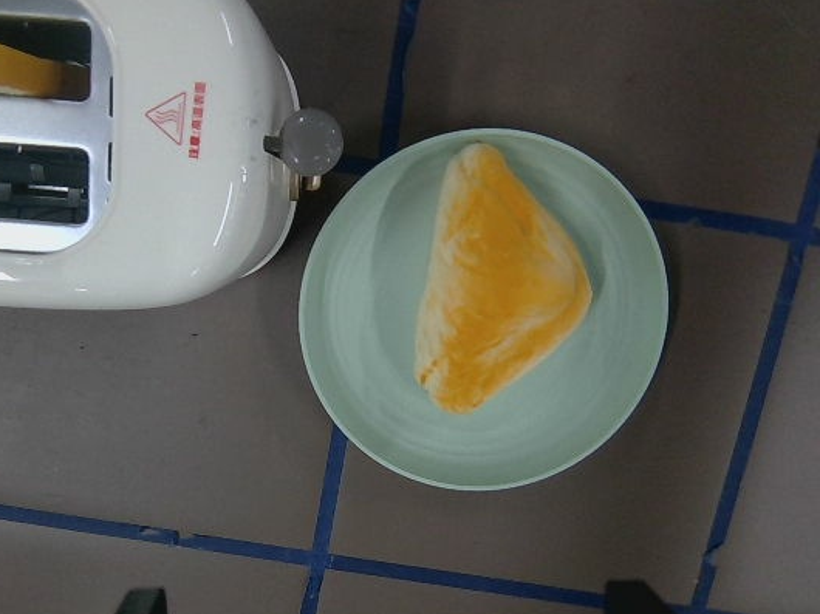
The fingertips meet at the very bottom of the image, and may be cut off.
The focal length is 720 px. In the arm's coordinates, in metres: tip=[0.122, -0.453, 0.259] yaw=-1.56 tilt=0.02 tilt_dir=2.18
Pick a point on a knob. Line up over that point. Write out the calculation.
Knob: at (311, 136)
Spot straight below the gripper: (359, 386)
Gap right in the image ≈ -0.018 m
Gap up in the image ≈ 0.118 m
Image right, in the arm's axes = (cos(yaw), sin(yaw)) = (cos(-1.56), sin(-1.56)) = (0.011, -1.000)
Image up, in the arm's axes = (-sin(yaw), cos(yaw)) = (1.000, 0.011)
Move = gap right · image right + gap up · image up = -0.018 · (0.011, -1.000) + 0.118 · (1.000, 0.011) = (0.118, 0.019) m
Target = tip + move = (0.122, -0.453) + (0.118, 0.019) = (0.240, -0.434) m
Distance to move = √(0.118² + 0.019²) = 0.120 m
Lined up before the move (within 0.02 m)? 0.120 ≥ 0.02, so no
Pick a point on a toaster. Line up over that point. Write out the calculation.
Toaster: at (31, 139)
Spot straight below the gripper: (359, 386)
Gap right in the image ≈ -0.115 m
Gap up in the image ≈ 0.118 m
Image right, in the arm's axes = (cos(yaw), sin(yaw)) = (cos(-1.56), sin(-1.56)) = (0.011, -1.000)
Image up, in the arm's axes = (-sin(yaw), cos(yaw)) = (1.000, 0.011)
Move = gap right · image right + gap up · image up = -0.115 · (0.011, -1.000) + 0.118 · (1.000, 0.011) = (0.117, 0.116) m
Target = tip + move = (0.122, -0.453) + (0.117, 0.116) = (0.239, -0.337) m
Distance to move = √(0.117² + 0.116²) = 0.165 m
Lined up before the move (within 0.02 m)? 0.165 ≥ 0.02, so no
